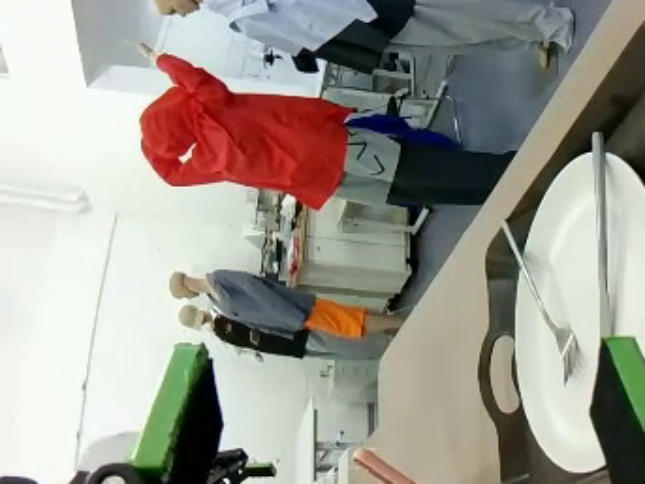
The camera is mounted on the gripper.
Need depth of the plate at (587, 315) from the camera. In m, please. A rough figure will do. 0.52m or so.
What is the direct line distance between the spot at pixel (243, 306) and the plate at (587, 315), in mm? Estimated: 3936mm.
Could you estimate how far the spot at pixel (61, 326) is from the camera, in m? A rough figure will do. About 5.17m.
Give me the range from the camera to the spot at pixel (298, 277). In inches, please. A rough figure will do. About 180in.
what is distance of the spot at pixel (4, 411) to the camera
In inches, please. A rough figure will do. It's roughly 187in from the lens.
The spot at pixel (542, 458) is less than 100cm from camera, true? yes
